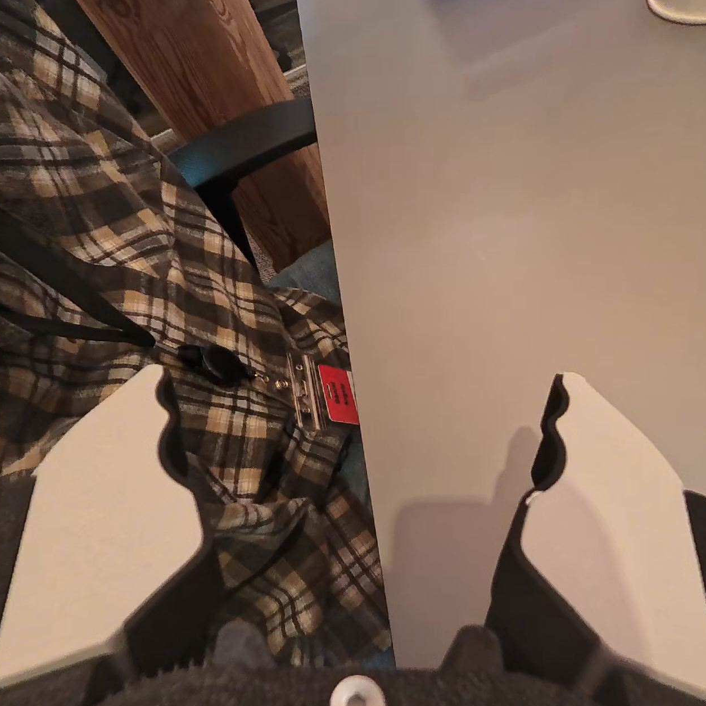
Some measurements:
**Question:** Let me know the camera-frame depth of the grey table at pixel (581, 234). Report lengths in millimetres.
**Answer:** That's 243 millimetres.

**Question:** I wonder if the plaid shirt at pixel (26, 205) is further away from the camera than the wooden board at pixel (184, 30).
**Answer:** no

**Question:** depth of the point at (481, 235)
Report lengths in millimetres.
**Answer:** Looks like 267 millimetres.

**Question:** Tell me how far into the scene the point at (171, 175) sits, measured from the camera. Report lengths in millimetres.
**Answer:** Its depth is about 386 millimetres.

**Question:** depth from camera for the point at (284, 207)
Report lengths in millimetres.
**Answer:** Close to 937 millimetres.

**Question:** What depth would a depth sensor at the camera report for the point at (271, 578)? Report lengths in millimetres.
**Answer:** I'd say 281 millimetres.

